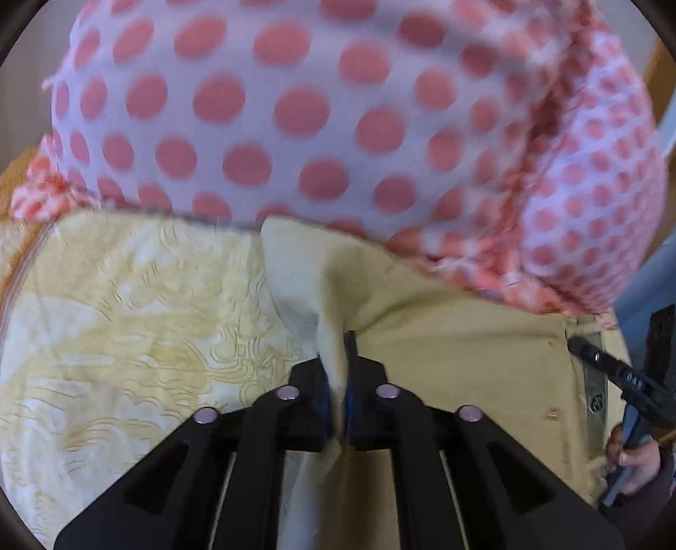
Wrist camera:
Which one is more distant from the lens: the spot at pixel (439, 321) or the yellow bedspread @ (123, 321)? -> The spot at pixel (439, 321), it's more distant.
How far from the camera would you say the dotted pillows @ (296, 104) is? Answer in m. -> 0.100 m from the camera.
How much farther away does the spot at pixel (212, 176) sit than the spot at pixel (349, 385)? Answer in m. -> The spot at pixel (212, 176) sits 0.032 m further back.
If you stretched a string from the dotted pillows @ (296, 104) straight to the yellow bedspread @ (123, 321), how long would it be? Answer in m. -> About 0.130 m, straight-line.
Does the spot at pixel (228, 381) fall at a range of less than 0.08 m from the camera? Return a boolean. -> False
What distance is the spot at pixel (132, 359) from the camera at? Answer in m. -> The camera is 0.090 m from the spot at pixel (132, 359).
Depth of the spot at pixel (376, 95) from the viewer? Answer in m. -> Roughly 0.103 m from the viewpoint.
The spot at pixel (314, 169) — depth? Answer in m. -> The depth is 0.121 m.
